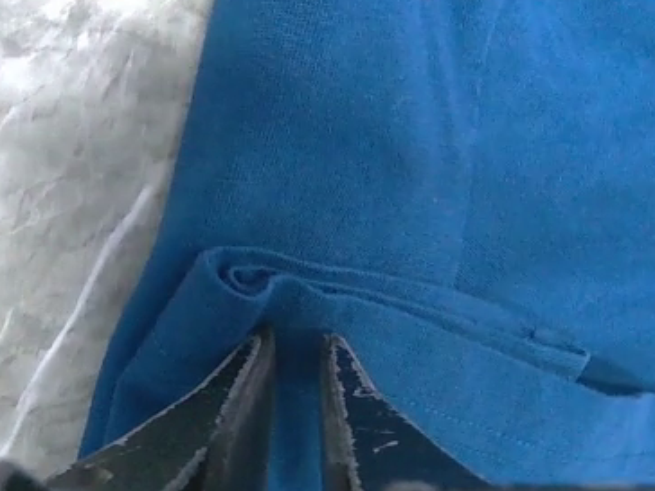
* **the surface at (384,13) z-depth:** 14.9 cm.
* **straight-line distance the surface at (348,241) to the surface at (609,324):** 9.6 cm.
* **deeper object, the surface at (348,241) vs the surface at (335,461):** The surface at (348,241).
